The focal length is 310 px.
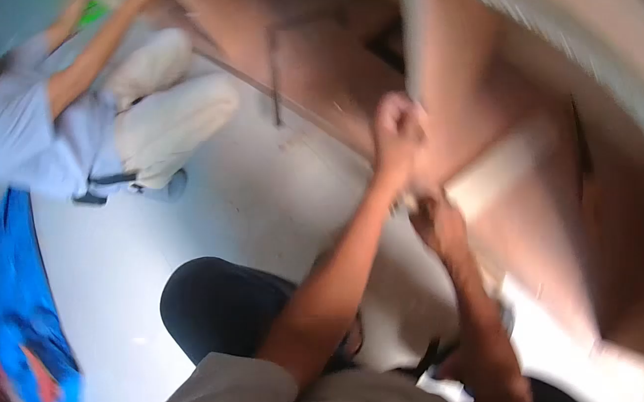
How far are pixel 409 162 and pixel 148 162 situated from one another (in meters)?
0.668

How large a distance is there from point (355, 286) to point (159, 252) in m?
0.844

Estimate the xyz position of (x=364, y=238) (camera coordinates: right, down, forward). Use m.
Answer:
(0.058, 0.051, 0.408)

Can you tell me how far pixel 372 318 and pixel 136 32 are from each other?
1.123 m

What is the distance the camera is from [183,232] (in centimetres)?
91.4

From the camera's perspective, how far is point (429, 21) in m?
0.233

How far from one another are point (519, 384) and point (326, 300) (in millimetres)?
301

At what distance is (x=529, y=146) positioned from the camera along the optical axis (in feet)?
1.901

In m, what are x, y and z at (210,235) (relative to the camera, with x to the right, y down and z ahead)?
(-0.339, 0.104, 0.879)

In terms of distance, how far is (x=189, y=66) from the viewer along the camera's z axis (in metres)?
0.928

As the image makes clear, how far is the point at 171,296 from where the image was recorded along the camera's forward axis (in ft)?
1.167

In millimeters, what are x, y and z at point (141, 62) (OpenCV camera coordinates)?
(-531, -431, 728)

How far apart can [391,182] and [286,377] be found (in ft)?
0.922

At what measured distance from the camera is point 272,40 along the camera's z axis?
838 millimetres

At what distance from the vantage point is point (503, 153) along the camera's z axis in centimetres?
60.7

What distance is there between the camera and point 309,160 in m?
0.845

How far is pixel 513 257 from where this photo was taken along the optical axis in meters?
0.569
